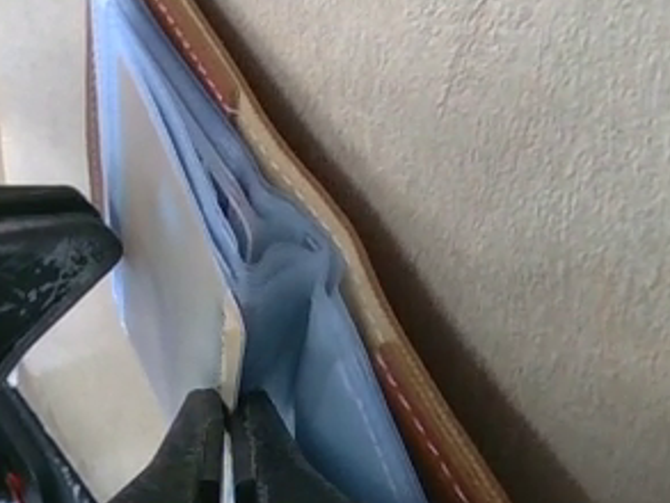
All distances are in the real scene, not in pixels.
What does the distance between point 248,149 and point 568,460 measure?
58 millimetres

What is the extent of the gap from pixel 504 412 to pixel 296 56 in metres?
0.055

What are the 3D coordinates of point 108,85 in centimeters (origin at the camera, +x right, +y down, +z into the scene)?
(-4.0, -2.9, 15.8)

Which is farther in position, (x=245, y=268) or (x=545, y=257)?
(x=245, y=268)

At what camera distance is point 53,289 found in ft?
0.576

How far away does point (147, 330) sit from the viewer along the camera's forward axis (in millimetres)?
179

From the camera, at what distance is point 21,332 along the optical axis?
17.6cm

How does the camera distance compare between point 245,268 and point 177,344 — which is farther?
point 177,344

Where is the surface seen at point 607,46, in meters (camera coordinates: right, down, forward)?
(0.024, -0.018, 0.083)

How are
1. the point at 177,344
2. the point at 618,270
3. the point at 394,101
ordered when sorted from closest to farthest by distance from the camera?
the point at 618,270 → the point at 394,101 → the point at 177,344

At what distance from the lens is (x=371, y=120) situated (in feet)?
0.379

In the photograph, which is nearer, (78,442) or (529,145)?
(529,145)

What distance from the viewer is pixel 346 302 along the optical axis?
4.57 inches

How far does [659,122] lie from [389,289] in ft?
0.165

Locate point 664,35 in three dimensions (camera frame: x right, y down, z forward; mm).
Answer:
(27, -17, 77)

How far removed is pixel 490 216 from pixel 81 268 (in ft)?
0.335

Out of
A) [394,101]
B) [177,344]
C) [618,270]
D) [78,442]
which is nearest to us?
[618,270]

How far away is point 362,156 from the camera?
4.70 inches

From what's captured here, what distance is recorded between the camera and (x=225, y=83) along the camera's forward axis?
129mm

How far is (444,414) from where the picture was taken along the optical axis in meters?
0.108

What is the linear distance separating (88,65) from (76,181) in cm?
5.9

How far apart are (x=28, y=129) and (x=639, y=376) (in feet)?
0.720

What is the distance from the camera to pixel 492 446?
114 mm
